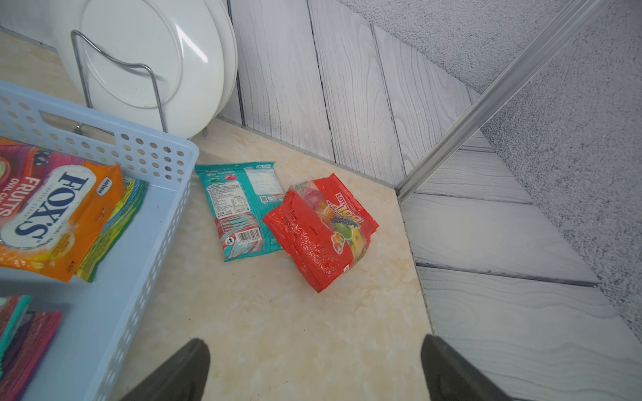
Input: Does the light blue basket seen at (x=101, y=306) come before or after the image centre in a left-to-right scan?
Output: before
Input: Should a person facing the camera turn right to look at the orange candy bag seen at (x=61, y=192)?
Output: yes
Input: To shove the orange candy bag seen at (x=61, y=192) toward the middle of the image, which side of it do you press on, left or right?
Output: left
